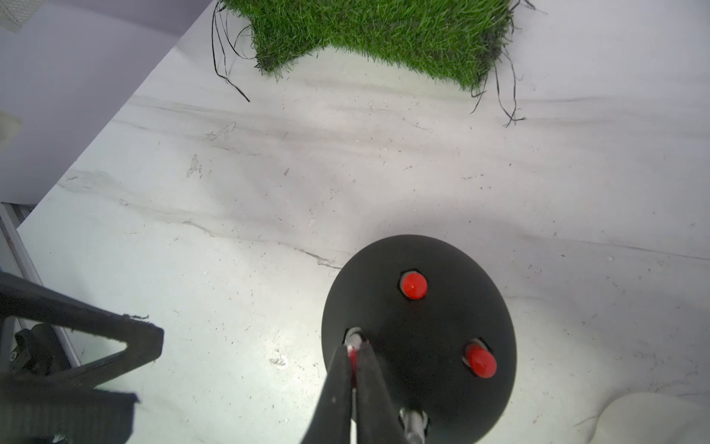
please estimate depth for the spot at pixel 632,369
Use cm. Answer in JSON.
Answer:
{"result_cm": 18.7}
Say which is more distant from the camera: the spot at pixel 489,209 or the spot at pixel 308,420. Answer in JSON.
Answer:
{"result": "spot at pixel 489,209"}
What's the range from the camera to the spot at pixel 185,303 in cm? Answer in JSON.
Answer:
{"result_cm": 27.5}
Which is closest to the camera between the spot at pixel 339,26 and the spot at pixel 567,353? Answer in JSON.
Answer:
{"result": "spot at pixel 567,353"}
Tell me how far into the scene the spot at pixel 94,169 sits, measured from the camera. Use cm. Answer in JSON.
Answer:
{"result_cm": 35.1}
